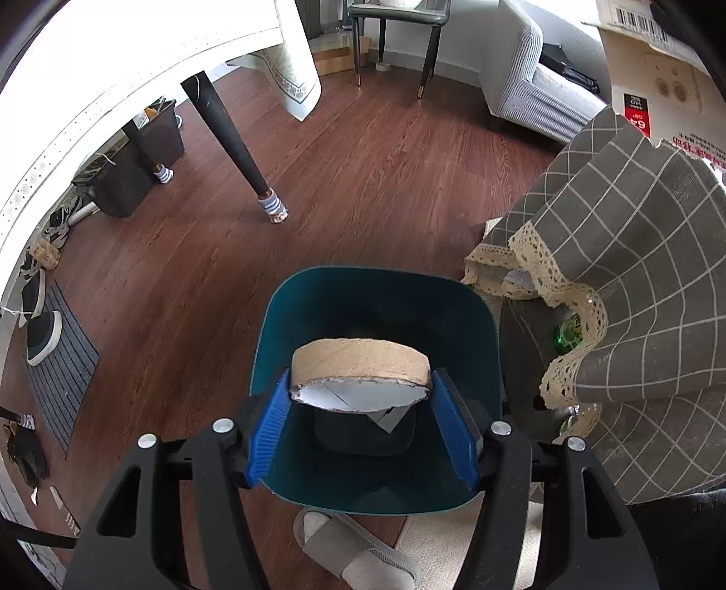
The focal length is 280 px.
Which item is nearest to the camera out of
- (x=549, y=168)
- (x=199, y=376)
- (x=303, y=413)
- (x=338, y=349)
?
(x=338, y=349)

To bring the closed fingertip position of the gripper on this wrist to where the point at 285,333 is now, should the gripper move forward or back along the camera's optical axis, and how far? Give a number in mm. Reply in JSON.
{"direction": "forward", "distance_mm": 160}

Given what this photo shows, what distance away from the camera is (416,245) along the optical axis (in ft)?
2.068

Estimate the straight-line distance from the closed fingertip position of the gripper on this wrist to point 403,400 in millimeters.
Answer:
26

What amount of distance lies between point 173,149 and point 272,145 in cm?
39.1

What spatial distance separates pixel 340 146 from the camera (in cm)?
79.2

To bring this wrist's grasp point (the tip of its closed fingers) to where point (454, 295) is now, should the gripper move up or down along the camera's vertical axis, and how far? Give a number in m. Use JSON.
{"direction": "up", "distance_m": 0.040}

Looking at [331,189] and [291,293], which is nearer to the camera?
[291,293]

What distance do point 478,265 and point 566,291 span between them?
1.062 feet

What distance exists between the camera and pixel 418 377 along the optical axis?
10.7 centimetres

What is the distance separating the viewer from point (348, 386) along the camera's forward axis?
0.125 metres

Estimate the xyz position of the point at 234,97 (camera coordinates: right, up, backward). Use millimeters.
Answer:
(-633, 1022, -1018)

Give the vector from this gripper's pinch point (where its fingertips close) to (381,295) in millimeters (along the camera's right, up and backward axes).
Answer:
(23, 40, -183)

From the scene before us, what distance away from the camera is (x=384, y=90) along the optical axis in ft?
3.310

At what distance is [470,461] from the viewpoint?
0.063 m

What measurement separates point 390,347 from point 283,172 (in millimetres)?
774

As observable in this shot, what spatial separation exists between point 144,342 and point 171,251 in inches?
9.97

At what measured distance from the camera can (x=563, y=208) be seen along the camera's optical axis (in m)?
0.202

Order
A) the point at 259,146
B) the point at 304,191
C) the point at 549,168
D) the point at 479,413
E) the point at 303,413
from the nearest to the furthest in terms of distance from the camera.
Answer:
the point at 479,413 < the point at 549,168 < the point at 303,413 < the point at 304,191 < the point at 259,146

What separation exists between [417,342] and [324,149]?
0.678 meters

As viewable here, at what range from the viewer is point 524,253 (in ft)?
0.820

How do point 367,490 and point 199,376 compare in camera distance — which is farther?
point 199,376

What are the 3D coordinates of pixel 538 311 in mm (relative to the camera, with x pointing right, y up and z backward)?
(314, -19, -421)

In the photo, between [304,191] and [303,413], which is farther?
[304,191]

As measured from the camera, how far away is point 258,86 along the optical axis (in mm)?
1066

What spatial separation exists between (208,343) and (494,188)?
87.5cm

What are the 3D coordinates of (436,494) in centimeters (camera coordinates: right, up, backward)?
(7.1, -18.2, -20.8)
